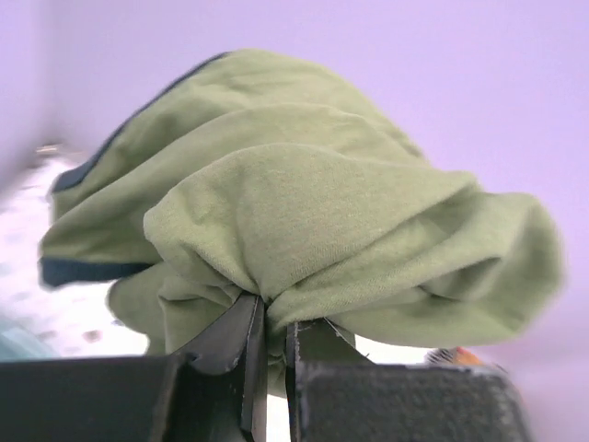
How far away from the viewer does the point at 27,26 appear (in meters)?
0.471

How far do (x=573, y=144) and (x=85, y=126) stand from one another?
73.5cm

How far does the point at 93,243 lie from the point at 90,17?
1.490 ft

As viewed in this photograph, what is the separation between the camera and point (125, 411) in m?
0.039

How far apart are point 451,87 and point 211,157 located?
0.399 m

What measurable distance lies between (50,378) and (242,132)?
109mm

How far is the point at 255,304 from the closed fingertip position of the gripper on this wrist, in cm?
4.4

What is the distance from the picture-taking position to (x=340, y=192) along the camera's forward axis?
0.348 feet

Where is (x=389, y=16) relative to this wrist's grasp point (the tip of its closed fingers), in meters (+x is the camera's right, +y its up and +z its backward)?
(0.107, 0.254, -0.244)

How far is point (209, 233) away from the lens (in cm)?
11.0

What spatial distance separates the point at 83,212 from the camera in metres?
0.143

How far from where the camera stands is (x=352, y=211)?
10.4 centimetres

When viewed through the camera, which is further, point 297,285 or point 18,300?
point 18,300

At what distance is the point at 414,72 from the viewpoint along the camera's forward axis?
1.414 feet

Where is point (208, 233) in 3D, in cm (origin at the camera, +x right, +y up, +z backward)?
(-2.8, -0.3, -11.0)

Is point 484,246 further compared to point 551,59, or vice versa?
point 551,59

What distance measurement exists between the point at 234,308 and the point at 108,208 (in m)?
0.075

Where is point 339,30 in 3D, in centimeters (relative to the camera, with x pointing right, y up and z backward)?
(4.5, 22.4, -41.4)

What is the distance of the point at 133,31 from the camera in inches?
18.22

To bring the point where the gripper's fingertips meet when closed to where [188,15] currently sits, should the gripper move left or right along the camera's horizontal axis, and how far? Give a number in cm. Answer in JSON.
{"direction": "left", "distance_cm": 12.9}

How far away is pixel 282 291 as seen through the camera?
10.0 centimetres

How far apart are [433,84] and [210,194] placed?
409 mm

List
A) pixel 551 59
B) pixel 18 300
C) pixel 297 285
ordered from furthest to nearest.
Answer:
1. pixel 18 300
2. pixel 551 59
3. pixel 297 285

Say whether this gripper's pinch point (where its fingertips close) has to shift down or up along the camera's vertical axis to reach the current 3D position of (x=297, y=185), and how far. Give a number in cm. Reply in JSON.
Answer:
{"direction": "up", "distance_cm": 3.6}

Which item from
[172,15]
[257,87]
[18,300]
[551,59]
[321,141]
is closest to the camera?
[321,141]

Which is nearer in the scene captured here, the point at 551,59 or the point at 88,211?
the point at 88,211

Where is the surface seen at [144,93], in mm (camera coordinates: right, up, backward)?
(-233, 194, -529)
